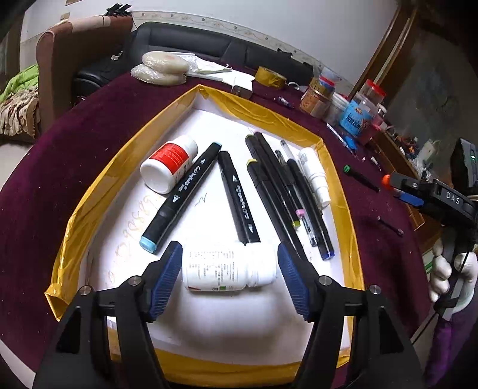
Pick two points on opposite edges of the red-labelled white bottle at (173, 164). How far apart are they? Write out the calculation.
Real size ≈ 3.1 cm
Opposite edges: (155, 150), (184, 174)
Size in pixels = √((184 - 155)² + (174 - 150)²) = 38 px
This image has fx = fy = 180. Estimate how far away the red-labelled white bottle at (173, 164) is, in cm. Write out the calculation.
Distance = focal length × real size / size in pixels = 180 × 3.1 / 38 = 14.7 cm
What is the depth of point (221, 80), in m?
0.39
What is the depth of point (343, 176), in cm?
31.8
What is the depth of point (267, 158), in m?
0.22
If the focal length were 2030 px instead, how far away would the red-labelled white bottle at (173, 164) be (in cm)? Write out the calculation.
Distance = focal length × real size / size in pixels = 2030 × 3.1 / 38 = 165.6 cm
